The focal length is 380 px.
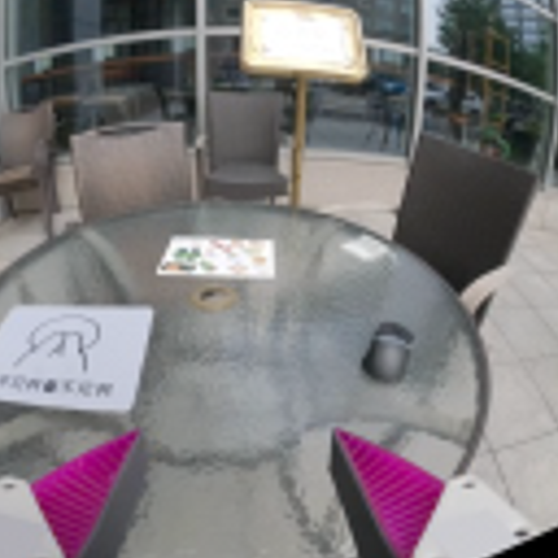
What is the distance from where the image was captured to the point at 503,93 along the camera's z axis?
274.6 cm

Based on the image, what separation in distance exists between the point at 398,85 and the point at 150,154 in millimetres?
2371

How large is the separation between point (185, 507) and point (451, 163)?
135.2 centimetres

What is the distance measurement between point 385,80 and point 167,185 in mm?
2294

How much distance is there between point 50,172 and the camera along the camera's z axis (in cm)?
240.5

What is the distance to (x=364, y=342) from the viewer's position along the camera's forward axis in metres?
0.549

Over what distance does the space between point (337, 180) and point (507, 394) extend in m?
2.195

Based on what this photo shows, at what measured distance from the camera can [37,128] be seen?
2425mm

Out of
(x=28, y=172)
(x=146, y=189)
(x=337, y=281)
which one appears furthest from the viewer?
(x=28, y=172)

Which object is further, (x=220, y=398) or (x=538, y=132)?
(x=538, y=132)

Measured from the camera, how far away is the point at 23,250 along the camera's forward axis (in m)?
2.311

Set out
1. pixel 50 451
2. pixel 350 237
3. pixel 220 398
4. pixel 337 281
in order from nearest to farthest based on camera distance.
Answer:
pixel 50 451
pixel 220 398
pixel 337 281
pixel 350 237

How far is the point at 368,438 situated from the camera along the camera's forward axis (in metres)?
0.405

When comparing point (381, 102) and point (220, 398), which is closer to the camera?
point (220, 398)

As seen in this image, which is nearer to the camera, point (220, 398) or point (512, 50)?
point (220, 398)

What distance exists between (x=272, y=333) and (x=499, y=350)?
1.665m

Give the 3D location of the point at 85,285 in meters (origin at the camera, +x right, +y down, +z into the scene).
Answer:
(-0.345, 0.011, 0.621)

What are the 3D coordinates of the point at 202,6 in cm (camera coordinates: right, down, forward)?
(-49.7, -205.3, 227.7)

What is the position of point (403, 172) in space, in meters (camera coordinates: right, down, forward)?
(1.091, -0.916, 3.094)

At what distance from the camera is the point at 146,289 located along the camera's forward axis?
24.42 inches

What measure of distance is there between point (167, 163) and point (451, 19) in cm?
283.2

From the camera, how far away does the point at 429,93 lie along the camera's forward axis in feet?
9.207

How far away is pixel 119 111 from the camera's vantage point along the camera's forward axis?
2768 mm
